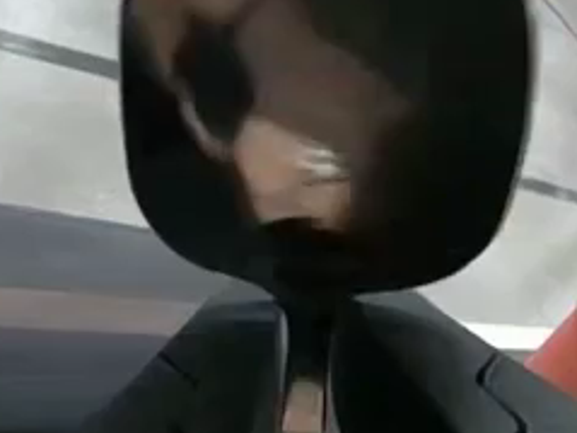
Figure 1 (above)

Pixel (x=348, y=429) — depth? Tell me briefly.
Looks like 9.4 cm.
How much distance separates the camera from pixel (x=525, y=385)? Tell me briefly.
Roughly 7.1 cm from the viewpoint.
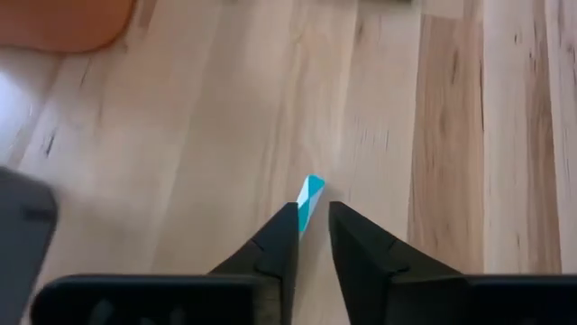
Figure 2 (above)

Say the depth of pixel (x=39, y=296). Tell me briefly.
About 3.4 cm.
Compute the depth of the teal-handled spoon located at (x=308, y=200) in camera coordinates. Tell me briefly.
Roughly 15.4 cm.
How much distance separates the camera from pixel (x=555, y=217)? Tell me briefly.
Approximately 16.9 cm.
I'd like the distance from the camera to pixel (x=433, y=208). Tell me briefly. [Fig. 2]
The depth is 16.7 cm.
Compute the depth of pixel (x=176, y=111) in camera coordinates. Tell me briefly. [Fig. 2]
I'd estimate 17.5 cm.
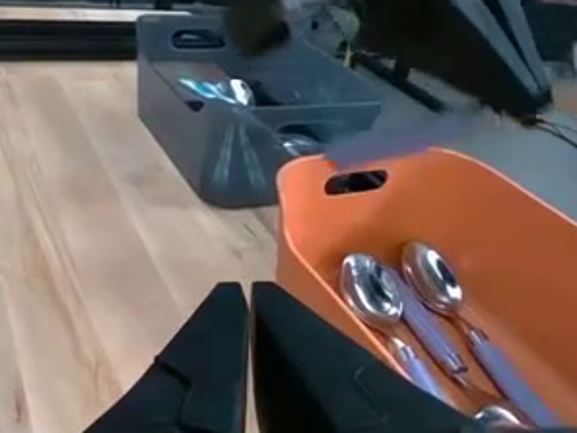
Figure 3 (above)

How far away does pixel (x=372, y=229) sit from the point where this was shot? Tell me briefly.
Around 40.7 cm.
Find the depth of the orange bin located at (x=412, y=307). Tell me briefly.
Roughly 37.4 cm from the viewpoint.
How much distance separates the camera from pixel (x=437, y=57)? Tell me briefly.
It's about 26.6 cm away.
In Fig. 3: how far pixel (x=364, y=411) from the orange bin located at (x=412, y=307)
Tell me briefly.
I get 31.6 cm.
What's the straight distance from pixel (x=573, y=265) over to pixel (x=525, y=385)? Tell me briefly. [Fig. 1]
Estimated: 270.0 cm.
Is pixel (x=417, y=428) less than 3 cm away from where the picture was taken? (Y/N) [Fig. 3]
N
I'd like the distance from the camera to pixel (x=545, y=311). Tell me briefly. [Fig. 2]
Close to 3.7 cm.
